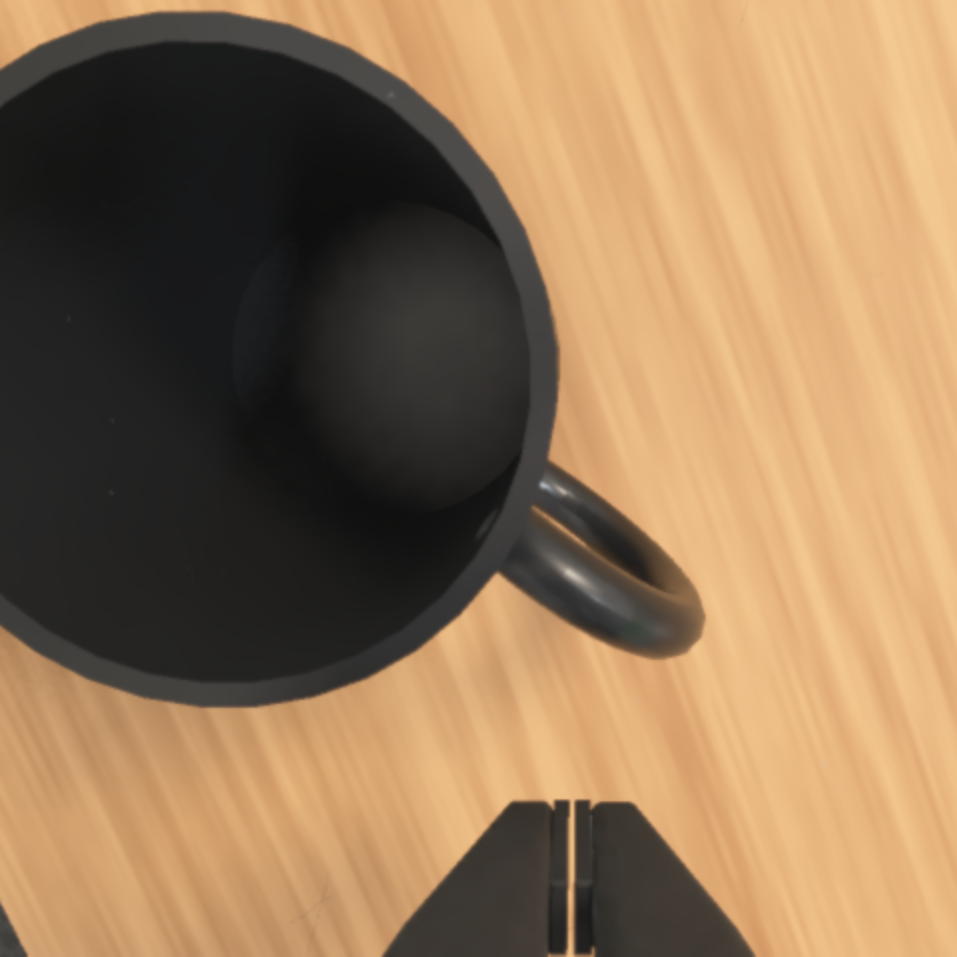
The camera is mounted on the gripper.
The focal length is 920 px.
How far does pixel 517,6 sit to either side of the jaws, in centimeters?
1.2 cm to the left
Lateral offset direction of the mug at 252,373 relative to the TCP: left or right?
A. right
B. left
B
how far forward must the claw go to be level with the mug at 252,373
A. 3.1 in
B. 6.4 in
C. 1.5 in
A
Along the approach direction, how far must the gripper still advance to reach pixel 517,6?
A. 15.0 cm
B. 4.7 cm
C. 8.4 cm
C
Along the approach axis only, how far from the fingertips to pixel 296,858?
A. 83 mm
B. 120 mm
A
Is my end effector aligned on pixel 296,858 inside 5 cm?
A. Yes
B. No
B
